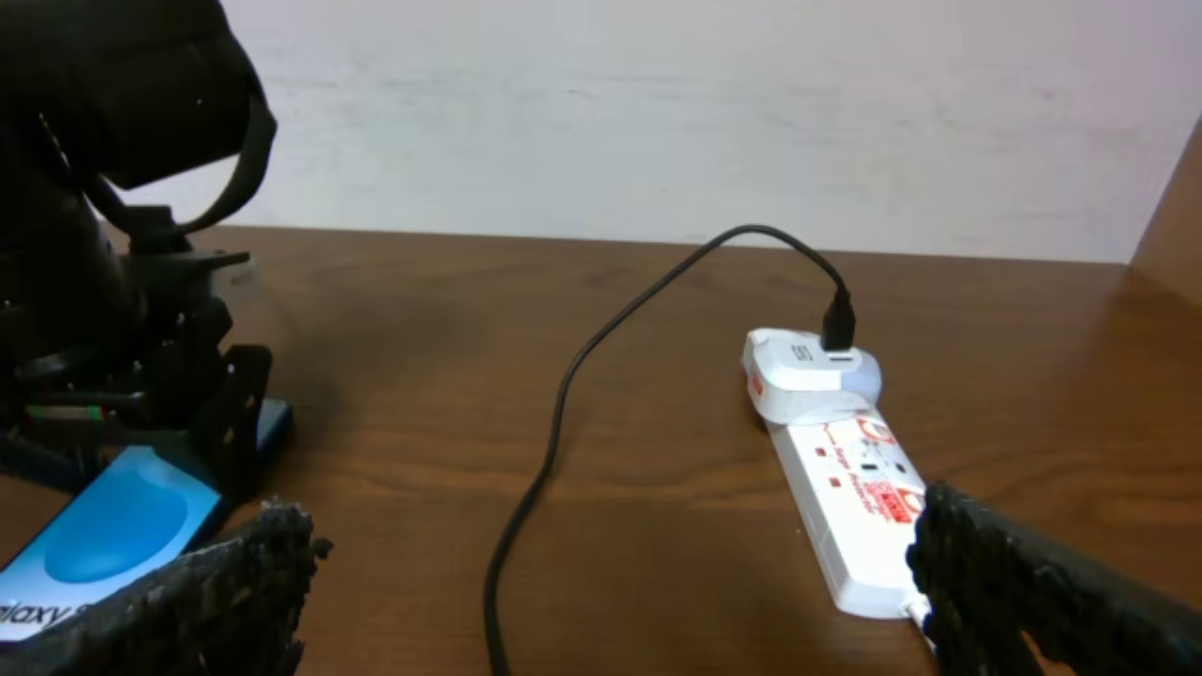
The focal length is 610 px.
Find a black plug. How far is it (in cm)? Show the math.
Position in the image: (840, 316)
Opposite edges: (836, 350), (842, 289)
Size in the image = sqrt((842 - 836)**2 + (350 - 289)**2) = 61 px
Real size ~ 3.4 cm
Depth = focal length * real size / size in the image = 610 * 3.4 / 61 = 34.0 cm
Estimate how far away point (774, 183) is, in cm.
57.8
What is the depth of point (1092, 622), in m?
0.062
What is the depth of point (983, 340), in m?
0.473
